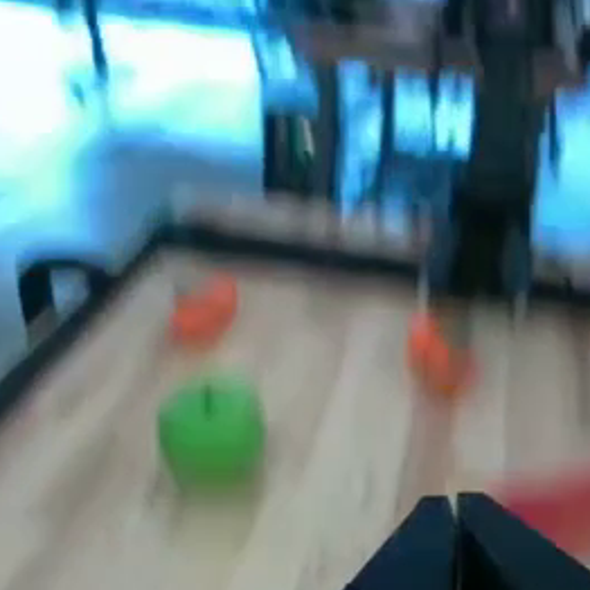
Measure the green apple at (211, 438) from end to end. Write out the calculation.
True span ≈ 7.8 cm
Edge pixels: (211, 379), (211, 485)
Apparent span = 485 − 379 = 106 px
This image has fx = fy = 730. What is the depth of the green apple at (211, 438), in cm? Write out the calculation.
Distance from the camera = focal length × true span / apparent span = 730 × 7.8 / 106 = 53.7 cm
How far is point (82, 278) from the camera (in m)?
0.737
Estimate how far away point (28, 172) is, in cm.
329.3
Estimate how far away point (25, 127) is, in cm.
361.2
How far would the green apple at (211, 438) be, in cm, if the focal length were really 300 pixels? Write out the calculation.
Distance from the camera = focal length × true span / apparent span = 300 × 7.8 / 106 = 22.1 cm
